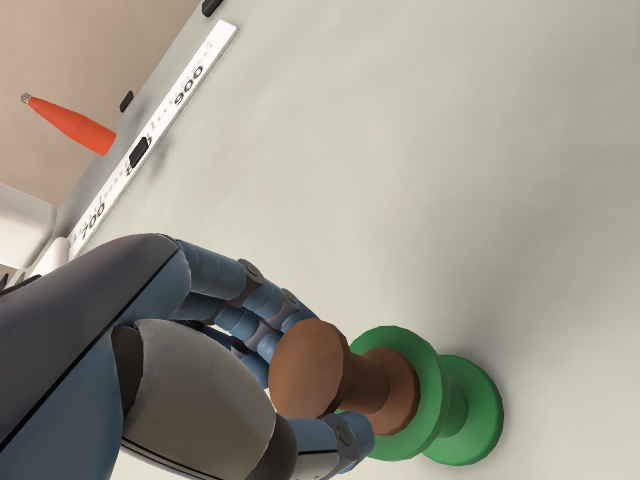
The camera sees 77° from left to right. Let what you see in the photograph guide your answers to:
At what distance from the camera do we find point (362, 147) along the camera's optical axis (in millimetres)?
364

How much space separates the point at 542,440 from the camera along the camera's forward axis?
0.188 m

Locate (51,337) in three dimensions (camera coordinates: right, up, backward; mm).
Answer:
(-42, -15, -62)

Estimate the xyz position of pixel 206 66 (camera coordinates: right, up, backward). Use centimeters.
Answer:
(-21.4, 32.7, -75.2)

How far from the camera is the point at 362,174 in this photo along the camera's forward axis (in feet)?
1.144

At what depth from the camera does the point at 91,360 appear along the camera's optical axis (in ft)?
0.208

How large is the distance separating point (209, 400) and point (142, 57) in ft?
7.379

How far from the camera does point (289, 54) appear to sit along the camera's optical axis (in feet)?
1.801

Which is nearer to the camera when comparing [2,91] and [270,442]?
[270,442]

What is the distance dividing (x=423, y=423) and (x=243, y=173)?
39.6cm

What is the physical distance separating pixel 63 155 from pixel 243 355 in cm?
230.1

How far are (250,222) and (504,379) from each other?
0.989 feet

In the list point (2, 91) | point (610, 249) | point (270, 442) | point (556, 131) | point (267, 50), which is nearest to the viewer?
point (270, 442)

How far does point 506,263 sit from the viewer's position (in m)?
0.233

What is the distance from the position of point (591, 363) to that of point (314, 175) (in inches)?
10.82

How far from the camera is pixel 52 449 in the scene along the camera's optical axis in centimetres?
5.3

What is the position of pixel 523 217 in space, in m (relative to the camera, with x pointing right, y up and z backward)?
(0.121, 0.013, -0.238)

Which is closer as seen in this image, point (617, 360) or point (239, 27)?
point (617, 360)

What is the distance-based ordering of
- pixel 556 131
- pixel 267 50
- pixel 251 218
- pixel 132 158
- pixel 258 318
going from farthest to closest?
pixel 132 158 > pixel 267 50 > pixel 251 218 > pixel 556 131 > pixel 258 318

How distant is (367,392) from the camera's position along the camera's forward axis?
0.490ft

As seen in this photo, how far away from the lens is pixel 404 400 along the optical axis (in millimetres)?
159

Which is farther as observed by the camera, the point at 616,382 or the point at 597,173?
the point at 597,173

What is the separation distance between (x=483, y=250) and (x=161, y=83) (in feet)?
3.107
